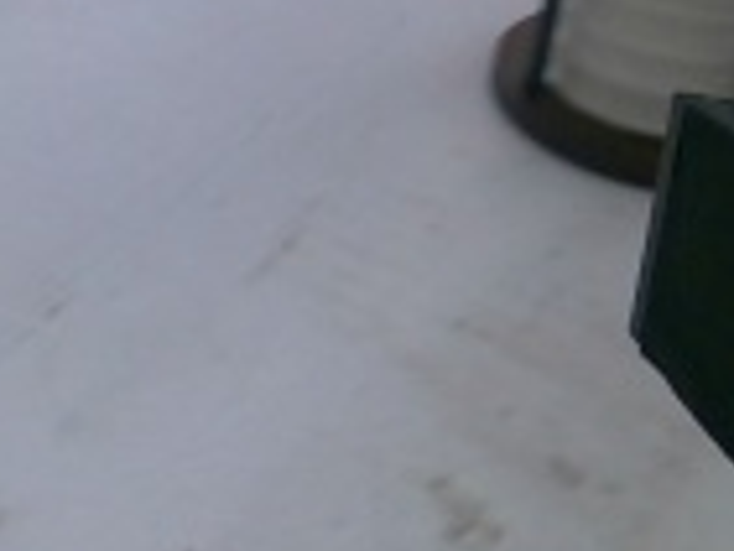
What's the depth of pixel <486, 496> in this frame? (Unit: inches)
Approximately 11.4 in.
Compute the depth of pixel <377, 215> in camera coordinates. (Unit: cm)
It's roughly 36.4 cm from the lens.
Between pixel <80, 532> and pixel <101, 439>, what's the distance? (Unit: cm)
Around 2.8 cm.
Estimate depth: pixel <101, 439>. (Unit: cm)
It's 28.3 cm away.
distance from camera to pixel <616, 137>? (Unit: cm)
Estimated at 39.3 cm.
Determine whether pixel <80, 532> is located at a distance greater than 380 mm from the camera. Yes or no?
No
